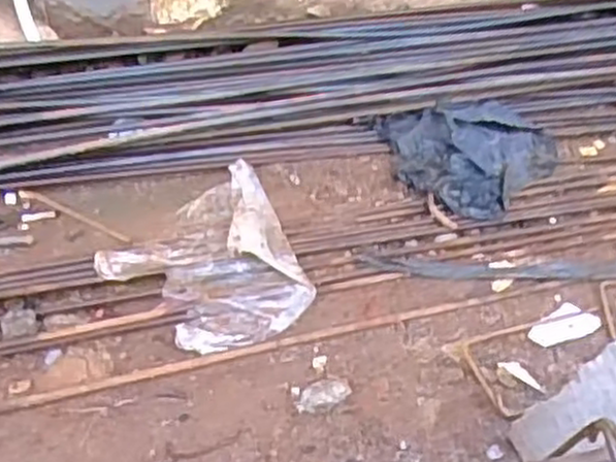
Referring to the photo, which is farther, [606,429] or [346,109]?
[346,109]

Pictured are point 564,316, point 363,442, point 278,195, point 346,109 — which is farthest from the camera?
point 346,109

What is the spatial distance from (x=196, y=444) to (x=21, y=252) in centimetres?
30.4

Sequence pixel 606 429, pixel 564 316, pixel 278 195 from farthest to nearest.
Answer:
pixel 278 195, pixel 564 316, pixel 606 429

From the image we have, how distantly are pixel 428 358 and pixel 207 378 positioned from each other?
0.215 meters

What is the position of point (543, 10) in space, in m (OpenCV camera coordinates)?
(0.352, -0.330, 1.181)

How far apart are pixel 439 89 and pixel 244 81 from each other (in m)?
0.256

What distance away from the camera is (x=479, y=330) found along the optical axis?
808 millimetres

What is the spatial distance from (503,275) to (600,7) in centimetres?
57.0

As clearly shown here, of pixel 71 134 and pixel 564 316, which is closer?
pixel 564 316

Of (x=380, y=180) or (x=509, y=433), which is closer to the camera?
(x=509, y=433)

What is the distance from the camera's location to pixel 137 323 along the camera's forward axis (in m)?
0.789

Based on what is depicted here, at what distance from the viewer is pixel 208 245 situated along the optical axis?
2.784 feet

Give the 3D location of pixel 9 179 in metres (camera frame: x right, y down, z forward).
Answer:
(-0.342, -0.059, 0.906)

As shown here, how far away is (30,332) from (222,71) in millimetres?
454

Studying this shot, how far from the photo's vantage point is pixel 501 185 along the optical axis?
94.3 centimetres

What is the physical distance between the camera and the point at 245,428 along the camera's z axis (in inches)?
28.06

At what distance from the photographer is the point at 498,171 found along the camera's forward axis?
3.133ft

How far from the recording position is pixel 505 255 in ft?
2.915

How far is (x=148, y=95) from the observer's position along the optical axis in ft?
3.308

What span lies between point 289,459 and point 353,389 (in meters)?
0.093

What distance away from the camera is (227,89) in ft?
3.365

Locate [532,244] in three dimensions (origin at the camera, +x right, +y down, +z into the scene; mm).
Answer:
(257, 16, 903)
